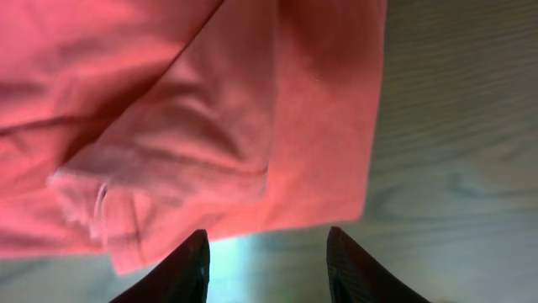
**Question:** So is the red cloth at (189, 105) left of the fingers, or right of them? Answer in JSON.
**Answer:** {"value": "left"}

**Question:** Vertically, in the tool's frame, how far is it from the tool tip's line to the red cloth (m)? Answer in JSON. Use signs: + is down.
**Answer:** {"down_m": -0.030}

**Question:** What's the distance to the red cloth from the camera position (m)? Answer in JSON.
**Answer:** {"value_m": 0.153}

